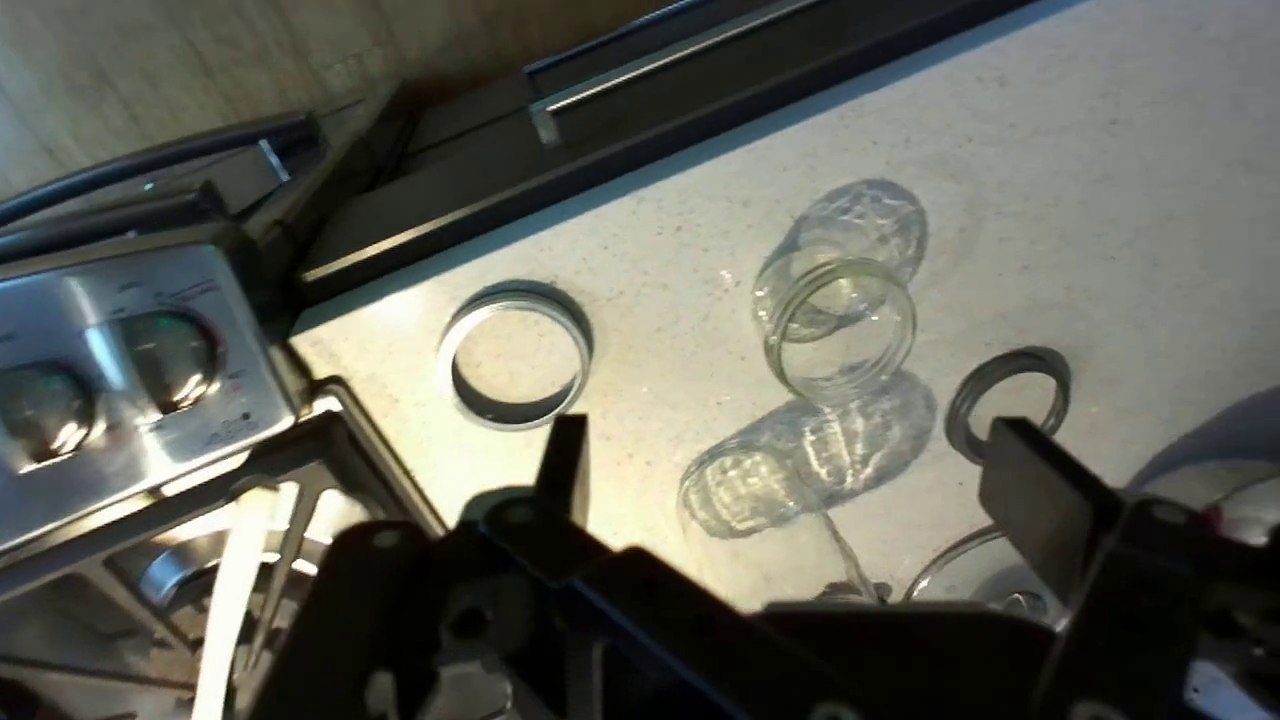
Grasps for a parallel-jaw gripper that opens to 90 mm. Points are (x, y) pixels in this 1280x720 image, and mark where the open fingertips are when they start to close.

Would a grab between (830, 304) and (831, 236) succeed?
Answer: Yes

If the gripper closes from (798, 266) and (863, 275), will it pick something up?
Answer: No

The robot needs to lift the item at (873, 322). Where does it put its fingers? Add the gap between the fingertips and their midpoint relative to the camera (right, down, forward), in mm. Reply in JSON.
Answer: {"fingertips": [[850, 309], [901, 260]], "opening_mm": 41, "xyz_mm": [141, -47, 449]}

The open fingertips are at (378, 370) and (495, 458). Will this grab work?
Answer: No

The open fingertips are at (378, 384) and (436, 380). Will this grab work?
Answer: No

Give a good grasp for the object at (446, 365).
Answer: [[418, 366], [475, 359]]

